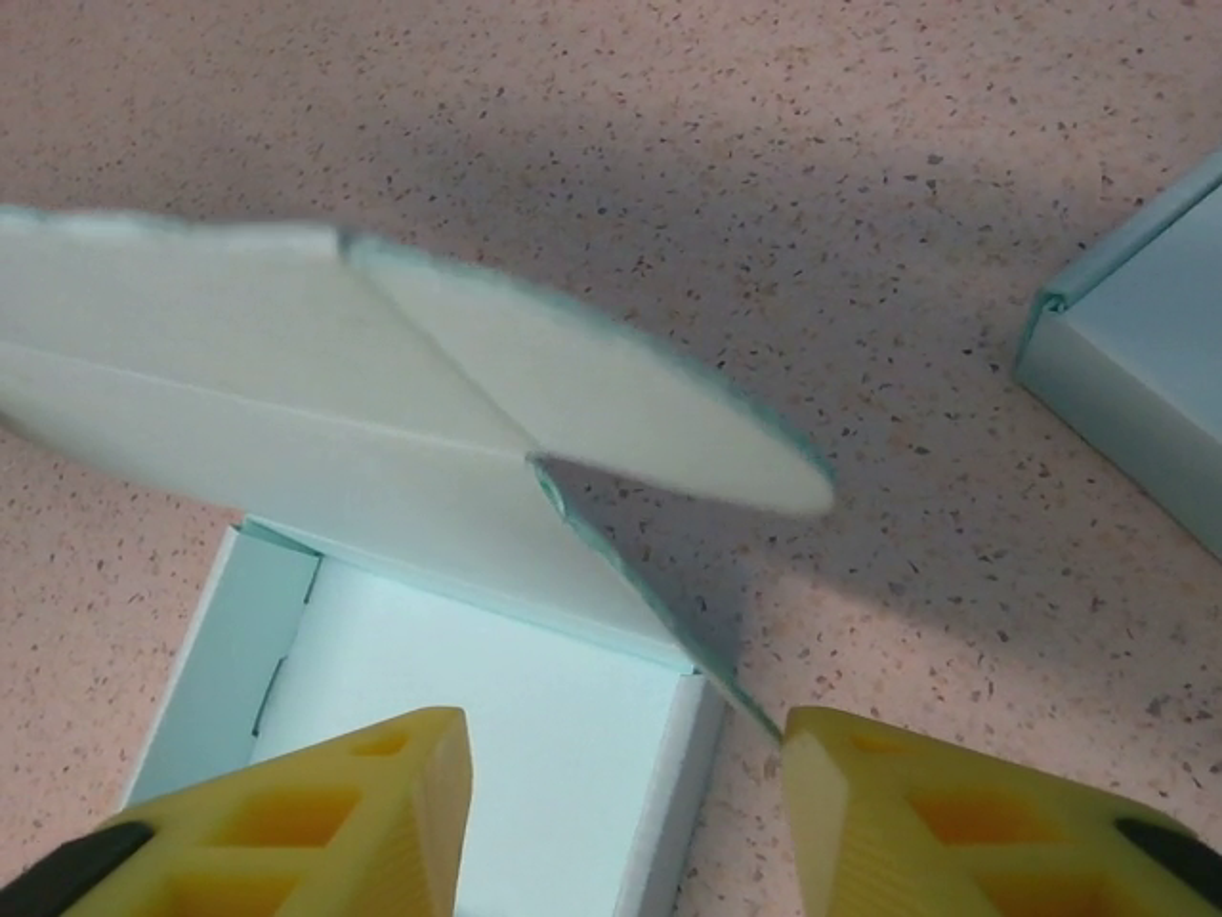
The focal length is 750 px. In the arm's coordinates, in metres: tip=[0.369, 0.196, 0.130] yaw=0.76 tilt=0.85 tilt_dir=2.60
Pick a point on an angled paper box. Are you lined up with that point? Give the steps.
Angled paper box: at (1121, 344)
Spot straight below the gripper: (751, 740)
Gap right in the image: about 0.092 m
Gap up in the image: about 0.081 m
Image right, in the arm's axes = (cos(yaw), sin(yaw)) = (cos(0.76), sin(0.76)) = (0.725, 0.689)
Image up, in the arm's axes = (-sin(yaw), cos(yaw)) = (-0.689, 0.725)
Move = gap right * image right + gap up * image up = 0.092 * (0.725, 0.689) + 0.081 * (-0.689, 0.725) = (0.011, 0.122) m
New position = tip + move = (0.369, 0.196) + (0.011, 0.122) = (0.380, 0.318) m
Length of the move = sqrt(0.011^2 + 0.122^2) = 0.122 m
Lined up (within 0.02 m)? 0.122 >= 0.02, so no
